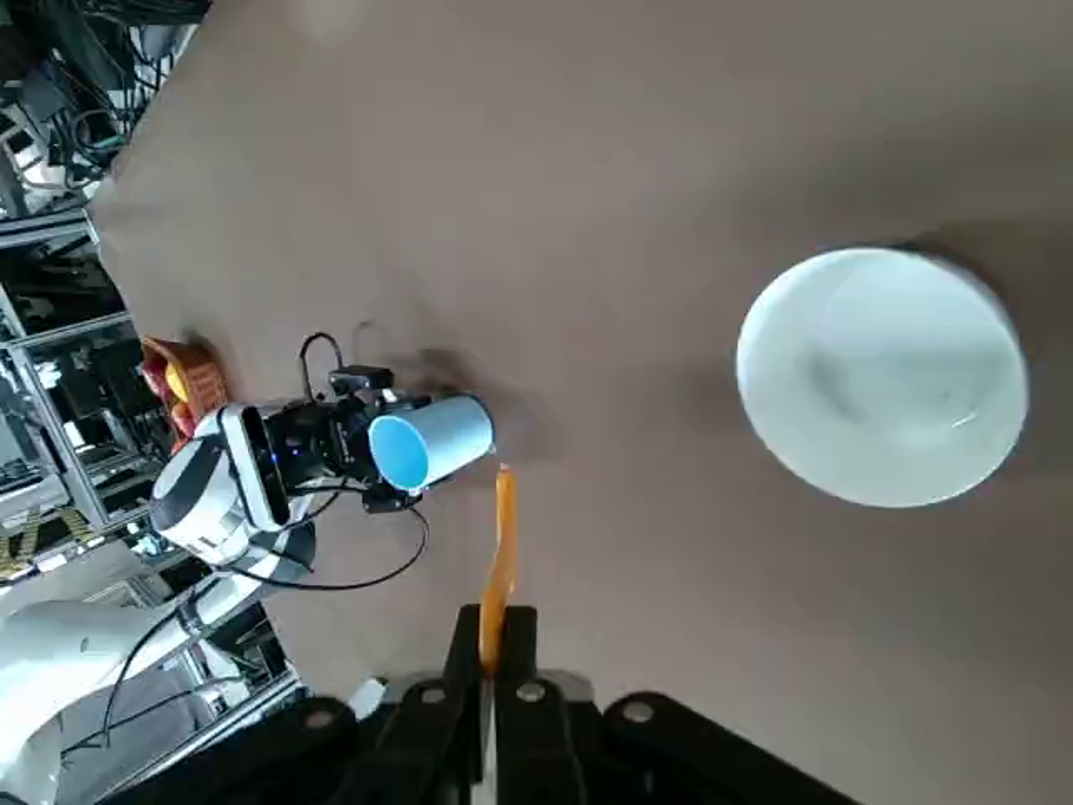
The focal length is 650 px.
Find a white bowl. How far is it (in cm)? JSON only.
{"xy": [884, 376], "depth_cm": 31.0}
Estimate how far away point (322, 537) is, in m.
1.039
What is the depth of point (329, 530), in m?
1.004
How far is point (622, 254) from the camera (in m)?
0.405
